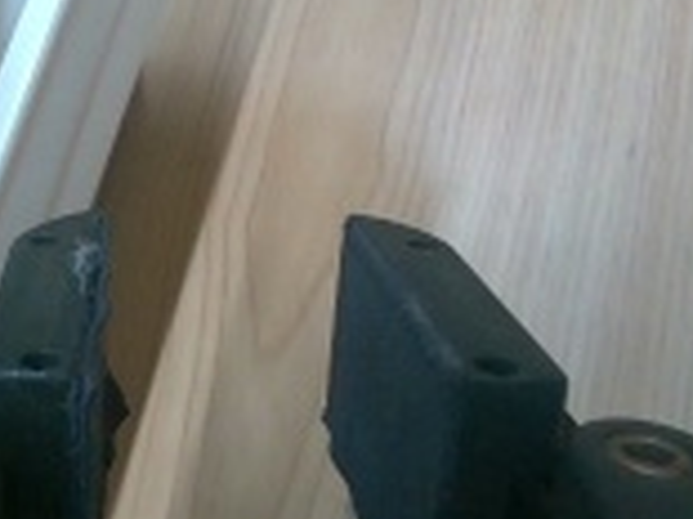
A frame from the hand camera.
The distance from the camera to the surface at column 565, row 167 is 5.7 inches.
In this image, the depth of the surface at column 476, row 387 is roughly 3.0 inches.
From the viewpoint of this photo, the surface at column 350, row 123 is 6.4 inches away.
